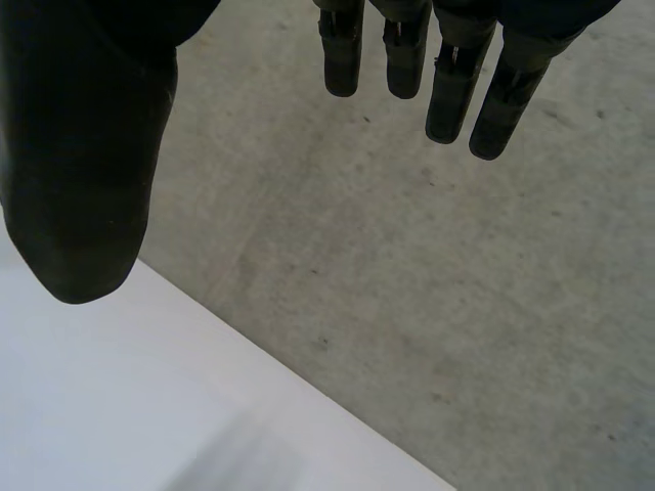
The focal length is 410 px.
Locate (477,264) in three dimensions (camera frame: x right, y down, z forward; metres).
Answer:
(0.237, 0.034, 0.622)

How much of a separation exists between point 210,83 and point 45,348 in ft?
1.616

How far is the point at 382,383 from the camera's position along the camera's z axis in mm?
667

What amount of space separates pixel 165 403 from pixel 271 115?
1.544 feet

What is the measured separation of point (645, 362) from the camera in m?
0.575

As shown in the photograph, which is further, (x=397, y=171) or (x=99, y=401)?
(x=397, y=171)

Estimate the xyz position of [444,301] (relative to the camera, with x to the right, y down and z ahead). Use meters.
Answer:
(0.191, 0.093, 0.636)

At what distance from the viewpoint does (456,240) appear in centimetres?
62.7

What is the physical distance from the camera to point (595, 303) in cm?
58.6

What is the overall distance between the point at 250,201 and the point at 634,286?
60.3cm

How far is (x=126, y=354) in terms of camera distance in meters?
0.500

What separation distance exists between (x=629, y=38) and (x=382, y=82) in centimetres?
34.5

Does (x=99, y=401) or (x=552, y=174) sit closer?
(x=99, y=401)

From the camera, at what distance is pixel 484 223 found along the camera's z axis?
61.6cm

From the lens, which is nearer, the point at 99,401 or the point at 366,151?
the point at 99,401

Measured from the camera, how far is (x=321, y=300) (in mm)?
683

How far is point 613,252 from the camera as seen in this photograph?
1.891 ft

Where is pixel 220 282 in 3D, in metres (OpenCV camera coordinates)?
(-0.185, 0.073, 0.725)

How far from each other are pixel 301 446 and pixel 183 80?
63.4 cm

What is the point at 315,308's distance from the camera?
2.251ft

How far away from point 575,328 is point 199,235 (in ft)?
2.070
